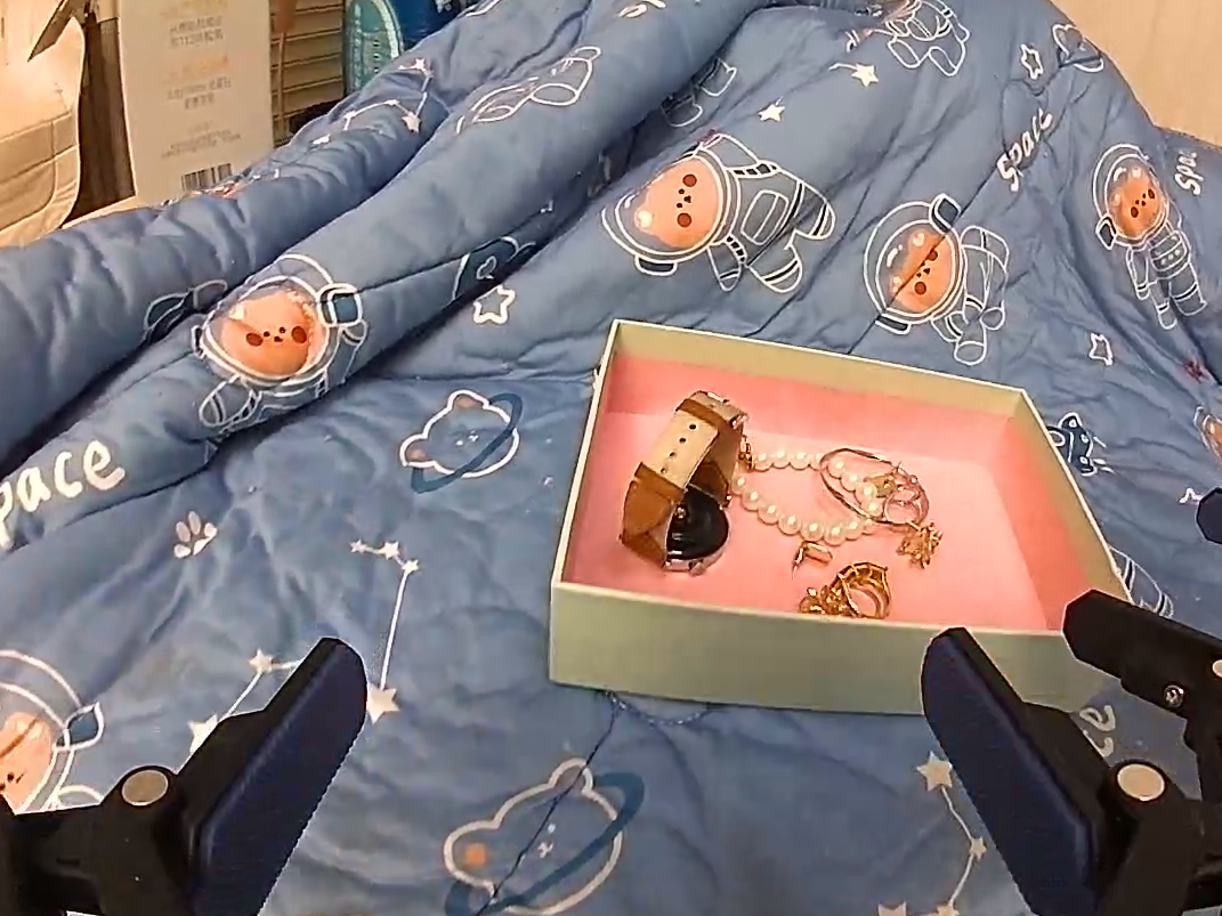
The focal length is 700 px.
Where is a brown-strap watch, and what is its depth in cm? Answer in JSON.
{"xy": [701, 445], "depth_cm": 22.9}
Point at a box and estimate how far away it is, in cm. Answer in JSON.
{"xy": [631, 625], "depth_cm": 18.8}
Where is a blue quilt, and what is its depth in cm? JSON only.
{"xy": [54, 501], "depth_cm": 17.7}
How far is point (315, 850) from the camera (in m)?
0.145
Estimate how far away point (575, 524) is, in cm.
21.5
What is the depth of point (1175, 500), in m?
0.337
